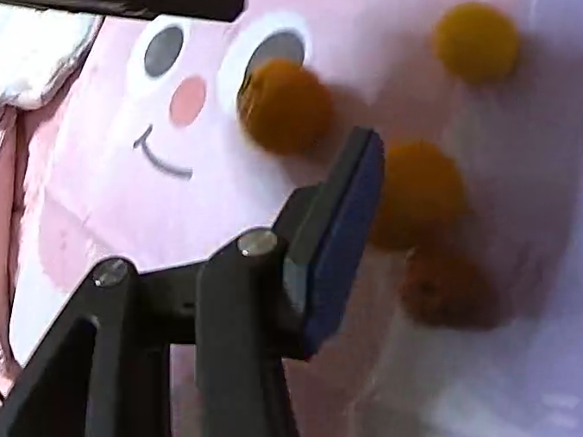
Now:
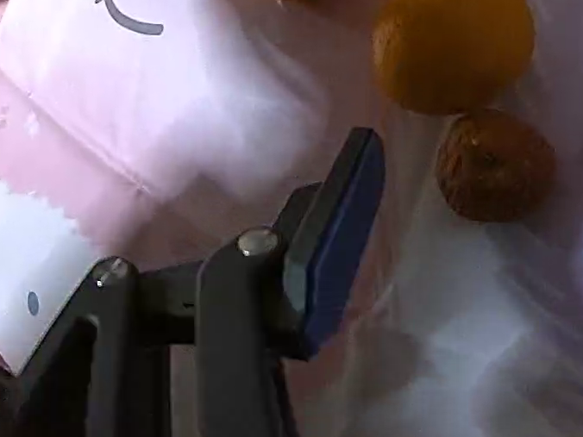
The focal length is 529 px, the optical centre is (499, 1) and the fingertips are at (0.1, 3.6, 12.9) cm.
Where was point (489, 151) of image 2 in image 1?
[431, 282]
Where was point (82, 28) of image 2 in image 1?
[125, 169]
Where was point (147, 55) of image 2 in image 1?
[181, 196]
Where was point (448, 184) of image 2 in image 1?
[407, 303]
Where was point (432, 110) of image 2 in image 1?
[394, 247]
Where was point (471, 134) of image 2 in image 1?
[421, 268]
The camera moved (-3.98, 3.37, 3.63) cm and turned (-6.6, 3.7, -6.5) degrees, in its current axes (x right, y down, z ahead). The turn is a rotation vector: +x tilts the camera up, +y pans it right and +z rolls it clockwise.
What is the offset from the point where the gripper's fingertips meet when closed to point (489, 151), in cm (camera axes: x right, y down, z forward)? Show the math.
Same point in image 1: (431, 282)
Lens distortion: too large to triangulate
Estimated depth ≈ 12.7 cm
Right of the camera = (x - centre x) * depth / focal length = (489 - 499) * 12.7 / 529 = -0.2 cm
Down from the camera = (y - centre y) * depth / focal length = (151 - 1) * 12.7 / 529 = 3.6 cm
From the fingertips = (right, down, depth) - fingertips = (-0.2, 3.6, 12.7) - (0.1, 3.6, 12.9) = (-0.3, 0.0, -0.2) cm
Would the fingertips close on that exact spot? yes
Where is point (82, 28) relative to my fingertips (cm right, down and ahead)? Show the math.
Same point in image 1: (125, 169)
Lens distortion: too large to triangulate
Estimated depth ≈ 21.2 cm
Right of the camera ≈ -21.7 cm
Down from the camera ≈ 1.4 cm
From the fingertips = (right, down, depth) - fingertips = (-21.7, 1.4, 21.2) - (0.1, 3.6, 12.9) = (-21.8, -2.2, 8.3) cm
Would the fingertips close on that exact spot? no
